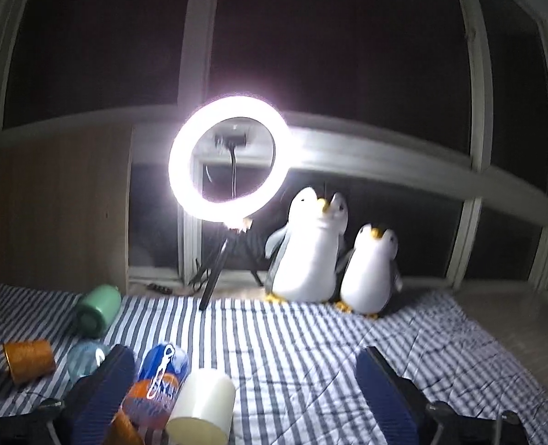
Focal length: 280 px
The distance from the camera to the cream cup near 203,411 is 26.2 cm.
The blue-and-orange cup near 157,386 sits 29.9 cm from the camera.
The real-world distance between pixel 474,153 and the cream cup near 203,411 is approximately 108.7 cm.
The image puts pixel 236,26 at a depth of 64.8 cm.
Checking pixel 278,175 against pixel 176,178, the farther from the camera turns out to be pixel 278,175.
